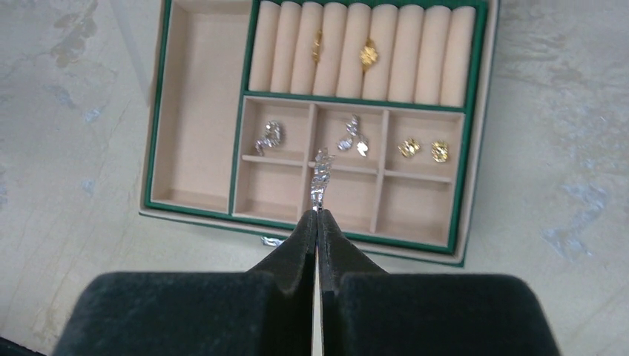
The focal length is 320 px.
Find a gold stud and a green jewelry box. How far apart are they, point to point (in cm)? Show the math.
Gold stud: at (440, 146), depth ≈ 20.9 cm
Green jewelry box: at (398, 198), depth ≈ 21.9 cm
Difference across the image ≈ 4.2 cm
Depth difference = 21.9 − 20.9 = 1.0 cm
Straight-line distance = √(difference across the image² + depth difference²) = √(4.2² + 1.0²) = 4.3 cm
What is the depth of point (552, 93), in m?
0.237
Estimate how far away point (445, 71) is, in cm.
20.0
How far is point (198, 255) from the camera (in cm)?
29.1
